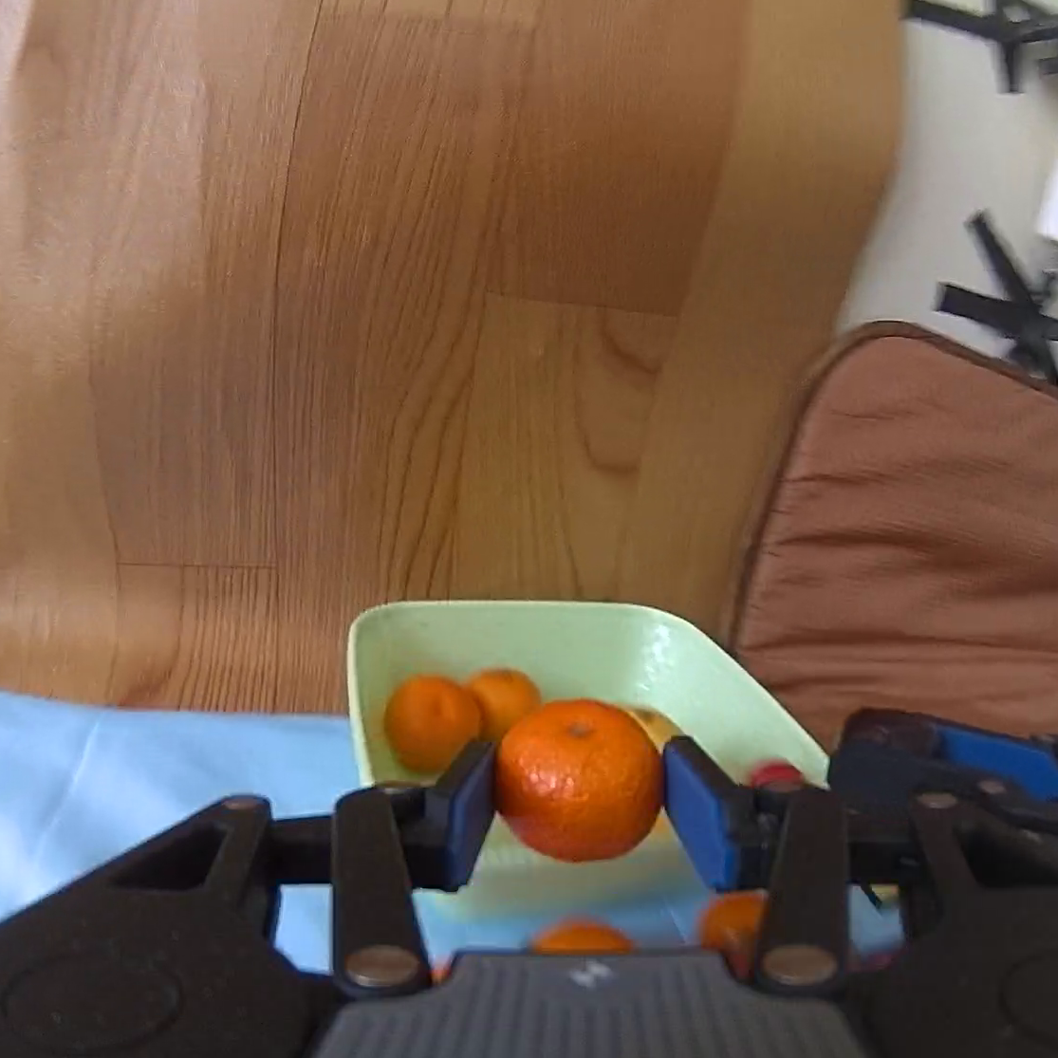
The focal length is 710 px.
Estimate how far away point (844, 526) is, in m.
0.376
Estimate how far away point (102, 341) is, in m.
0.241
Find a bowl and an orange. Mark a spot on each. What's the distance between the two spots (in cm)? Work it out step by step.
Bowl: pixel (672, 645), depth ≈ 35.8 cm
Orange: pixel (577, 778), depth ≈ 13.3 cm
Gap in the image plane ≈ 4.5 cm
Depth gap = 35.8 − 13.3 = 22.5 cm
Distance = √(gap in the image plane² + depth gap²) = √(4.5² + 22.5²) = 22.9 cm
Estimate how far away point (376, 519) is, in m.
0.328
